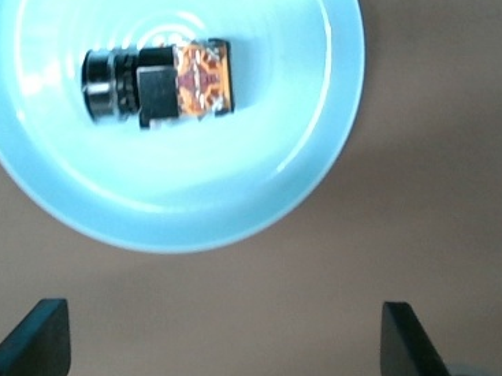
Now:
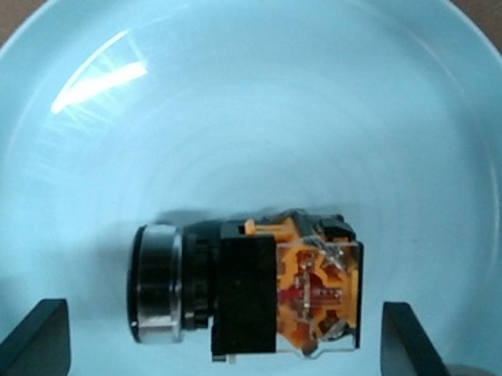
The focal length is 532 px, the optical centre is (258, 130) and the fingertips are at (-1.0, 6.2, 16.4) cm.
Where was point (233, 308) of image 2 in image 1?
[148, 90]
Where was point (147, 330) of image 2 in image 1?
[98, 113]
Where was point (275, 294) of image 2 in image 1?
[175, 79]
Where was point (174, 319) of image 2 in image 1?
[113, 106]
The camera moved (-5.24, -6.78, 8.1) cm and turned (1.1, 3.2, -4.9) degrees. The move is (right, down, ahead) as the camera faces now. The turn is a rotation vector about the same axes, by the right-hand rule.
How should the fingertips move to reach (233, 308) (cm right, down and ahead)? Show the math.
In image 1: (148, 90)
Lens distortion: small
Without the rotation = (148, 90) rotated by (-1.1, -3.2, 4.9) degrees = (120, 89)
Parallax in y = 89 - 308 = -219 px
Pixels from centre = 89 - 130 = -41 px
Depth = (focal length * move down - pixels from centre * move ahead) / parallax = (532 * (-6.78) - (-41) * 8.1) / (-219) = (-3606.96 - (-332.1)) / (-219) = -3274.86 / (-219) = 15.0 cm
Right of the camera = (x - centre x) * depth / focal length = (233 - 258) * 15.0 / 532 = -0.7 cm
Down from the camera = (y - centre y) * depth / focal length = (308 - 130) * 15.0 / 532 = 5.0 cm
Offset = (right, down, depth) - fingertips = (-0.7, 5.0, 15.0) - (-1.0, 6.2, 16.4) = (0.3, -1.2, -1.4) cm
Between the fingers? maybe
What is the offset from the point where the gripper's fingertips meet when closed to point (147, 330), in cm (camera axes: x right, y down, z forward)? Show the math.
In image 1: (98, 113)
Lens distortion: small
Without the rotation = (98, 113) rotated by (-1.1, -3.2, 4.9) degrees = (67, 108)
Parallax in y = 108 - 330 = -222 px
Pixels from centre = 108 - 130 = -22 px
Depth = (focal length * move down - pixels from centre * move ahead) / parallax = (532 * (-6.78) - (-22) * 8.1) / (-222) = (-3606.96 - (-178.2)) / (-222) = -3428.76 / (-222) = 15.4 cm
Right of the camera = (x - centre x) * depth / focal length = (147 - 258) * 15.4 / 532 = -3.2 cm
Down from the camera = (y - centre y) * depth / focal length = (330 - 130) * 15.4 / 532 = 5.8 cm
Offset = (right, down, depth) - fingertips = (-3.2, 5.8, 15.4) - (-1.0, 6.2, 16.4) = (-2.2, -0.4, -1.0) cm
Between the fingers? maybe
